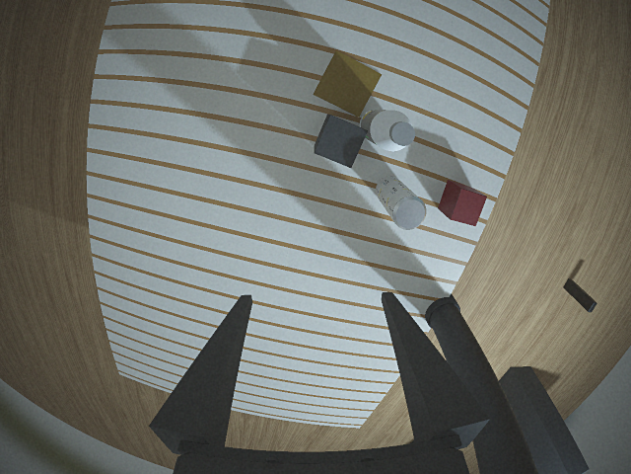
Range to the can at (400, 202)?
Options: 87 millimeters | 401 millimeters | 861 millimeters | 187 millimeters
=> 401 millimeters
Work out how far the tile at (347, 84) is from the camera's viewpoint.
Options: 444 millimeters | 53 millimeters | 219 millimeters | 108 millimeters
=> 444 millimeters
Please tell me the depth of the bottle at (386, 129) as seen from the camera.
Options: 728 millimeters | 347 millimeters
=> 347 millimeters
